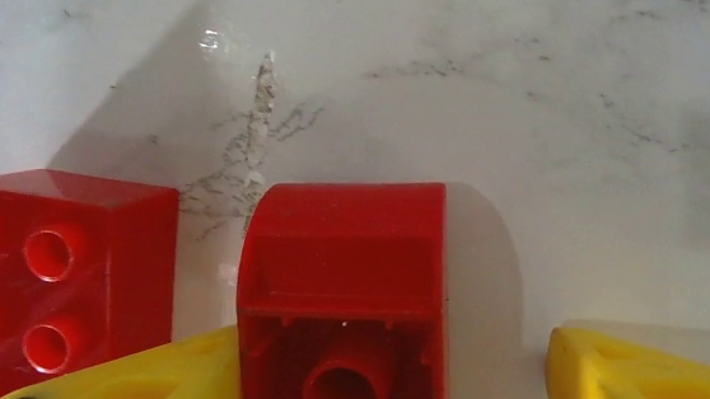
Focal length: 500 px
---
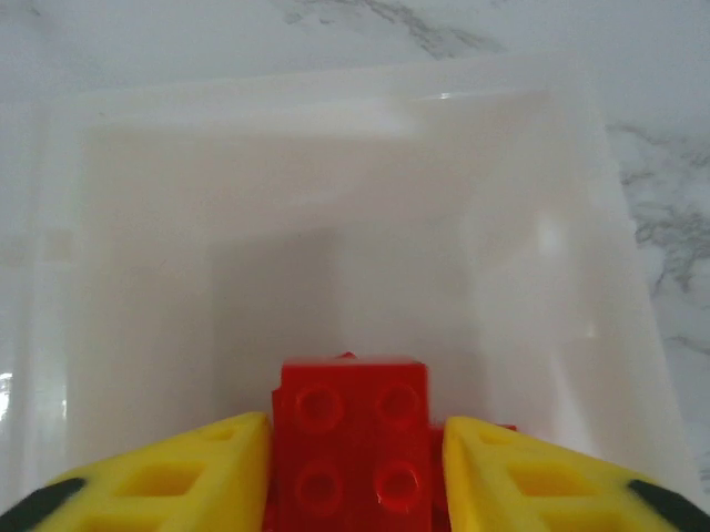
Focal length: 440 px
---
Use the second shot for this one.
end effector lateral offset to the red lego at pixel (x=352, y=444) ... left 1 mm
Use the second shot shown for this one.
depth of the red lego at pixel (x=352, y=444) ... 83 mm
